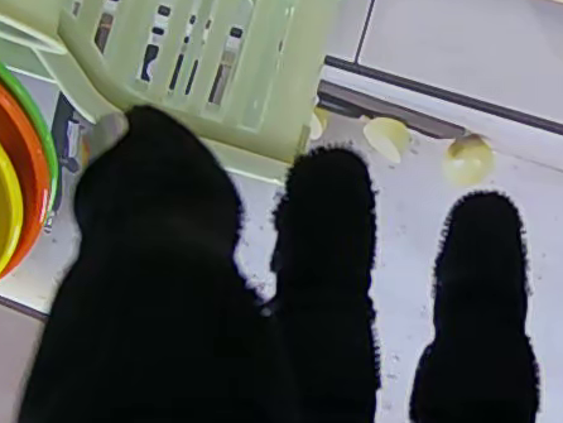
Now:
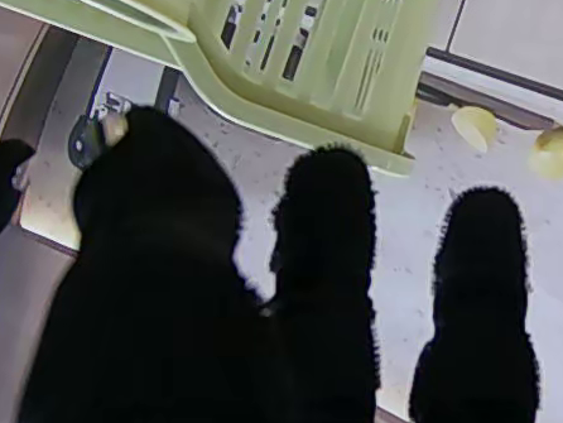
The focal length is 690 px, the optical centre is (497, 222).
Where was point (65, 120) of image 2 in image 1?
out of view
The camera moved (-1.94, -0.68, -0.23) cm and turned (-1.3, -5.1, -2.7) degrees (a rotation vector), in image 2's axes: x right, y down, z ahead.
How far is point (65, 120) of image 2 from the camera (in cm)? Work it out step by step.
In image 1: out of view, so can't triangulate
Estimated depth: about 73.0 cm
